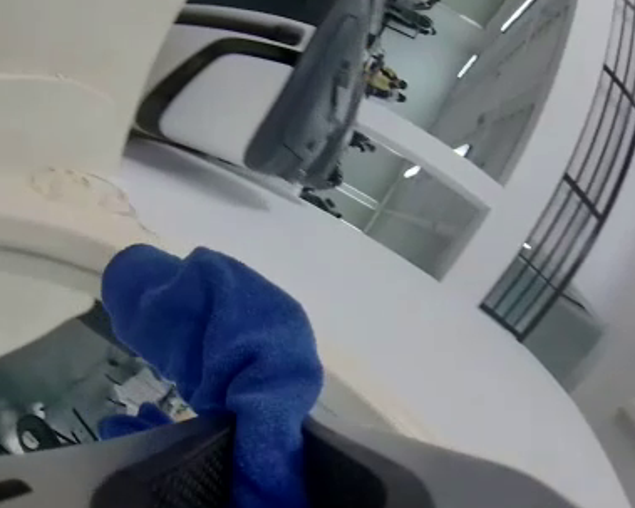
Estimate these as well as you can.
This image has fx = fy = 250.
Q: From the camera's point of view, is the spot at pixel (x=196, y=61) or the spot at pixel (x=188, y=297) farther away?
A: The spot at pixel (x=196, y=61).
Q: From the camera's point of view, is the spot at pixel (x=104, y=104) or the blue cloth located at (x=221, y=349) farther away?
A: The spot at pixel (x=104, y=104).
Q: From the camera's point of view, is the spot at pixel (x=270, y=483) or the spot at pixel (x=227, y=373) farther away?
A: The spot at pixel (x=227, y=373).
